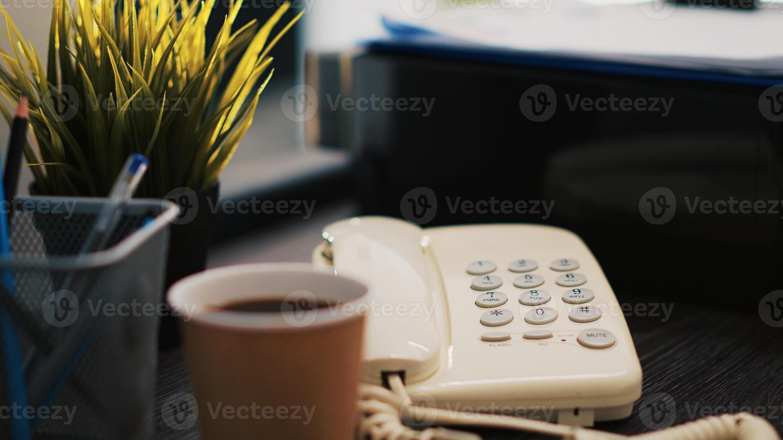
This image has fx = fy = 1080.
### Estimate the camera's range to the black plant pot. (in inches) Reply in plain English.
It's about 24.2 inches away.

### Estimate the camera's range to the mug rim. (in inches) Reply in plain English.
It's about 17.4 inches away.

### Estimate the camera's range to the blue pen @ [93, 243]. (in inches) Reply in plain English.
It's about 19.7 inches away.

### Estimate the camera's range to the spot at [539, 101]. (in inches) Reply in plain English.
It's about 29.2 inches away.

